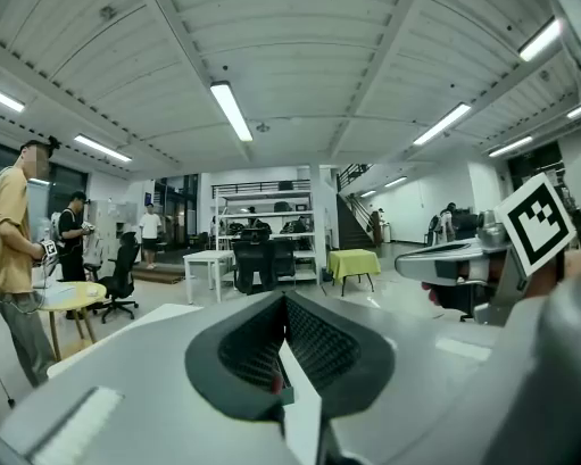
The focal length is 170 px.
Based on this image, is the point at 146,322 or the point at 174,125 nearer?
the point at 146,322

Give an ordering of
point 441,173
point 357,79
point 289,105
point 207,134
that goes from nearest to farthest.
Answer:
point 357,79, point 289,105, point 207,134, point 441,173

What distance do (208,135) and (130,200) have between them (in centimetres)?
308.5

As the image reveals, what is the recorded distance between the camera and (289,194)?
3.363 metres

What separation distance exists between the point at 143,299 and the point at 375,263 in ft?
12.482

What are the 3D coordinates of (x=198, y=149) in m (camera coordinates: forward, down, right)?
(3.091, -1.732, -1.970)

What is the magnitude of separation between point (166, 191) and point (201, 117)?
3.454 m

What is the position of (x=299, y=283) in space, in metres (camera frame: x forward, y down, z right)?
(3.374, 1.018, 0.181)

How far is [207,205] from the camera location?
508.0cm

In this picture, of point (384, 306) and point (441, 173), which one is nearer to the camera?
point (384, 306)

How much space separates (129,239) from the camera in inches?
65.68

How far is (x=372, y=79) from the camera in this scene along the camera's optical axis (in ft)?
4.511

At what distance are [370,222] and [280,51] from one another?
542.0cm

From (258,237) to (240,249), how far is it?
25.5cm

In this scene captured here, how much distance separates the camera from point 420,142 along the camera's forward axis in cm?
232.7

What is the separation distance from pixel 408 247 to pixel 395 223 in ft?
3.515

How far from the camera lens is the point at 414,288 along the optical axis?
2.516m

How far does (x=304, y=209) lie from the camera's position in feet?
11.207

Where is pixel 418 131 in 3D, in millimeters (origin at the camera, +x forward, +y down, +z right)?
(2613, -1943, 2623)

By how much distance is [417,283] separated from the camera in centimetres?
267.7

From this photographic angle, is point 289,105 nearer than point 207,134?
Yes

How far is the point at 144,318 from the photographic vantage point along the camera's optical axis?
1.739 ft

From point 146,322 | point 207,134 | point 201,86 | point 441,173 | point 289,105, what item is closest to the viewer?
point 146,322
